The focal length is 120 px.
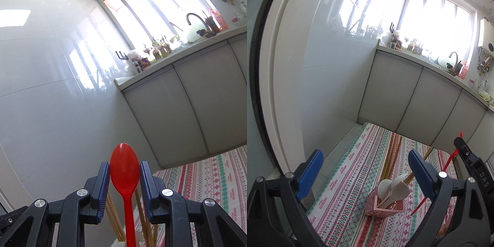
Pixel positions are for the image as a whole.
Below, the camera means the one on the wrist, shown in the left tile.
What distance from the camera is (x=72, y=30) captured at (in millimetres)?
646

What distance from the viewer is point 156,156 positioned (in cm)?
93.6

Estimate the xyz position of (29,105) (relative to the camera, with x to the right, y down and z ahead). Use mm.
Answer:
(-310, -60, 354)

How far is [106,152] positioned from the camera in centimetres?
57.3

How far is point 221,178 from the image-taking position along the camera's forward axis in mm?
292

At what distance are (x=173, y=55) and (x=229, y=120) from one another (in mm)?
524

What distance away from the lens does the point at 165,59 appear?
68.8cm

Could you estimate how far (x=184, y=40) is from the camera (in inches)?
37.66

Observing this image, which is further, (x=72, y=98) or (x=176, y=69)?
(x=176, y=69)

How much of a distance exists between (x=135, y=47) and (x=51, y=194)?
1.437 m

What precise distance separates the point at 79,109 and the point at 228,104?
0.822m

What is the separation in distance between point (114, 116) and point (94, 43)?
1.790ft

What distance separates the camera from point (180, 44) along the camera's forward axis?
98.7 centimetres

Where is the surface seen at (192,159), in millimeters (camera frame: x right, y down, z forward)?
(485, 254, 826)

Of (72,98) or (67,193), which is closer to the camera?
(67,193)

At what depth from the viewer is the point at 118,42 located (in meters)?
1.119

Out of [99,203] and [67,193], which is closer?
[99,203]
